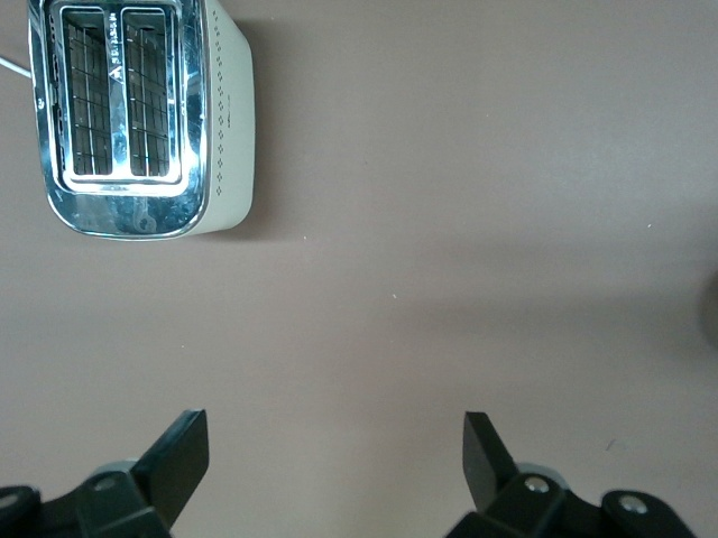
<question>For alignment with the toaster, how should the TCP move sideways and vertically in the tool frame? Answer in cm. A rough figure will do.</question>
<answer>19 cm left; 22 cm up</answer>
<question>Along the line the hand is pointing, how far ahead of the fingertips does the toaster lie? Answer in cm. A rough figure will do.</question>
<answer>about 26 cm</answer>
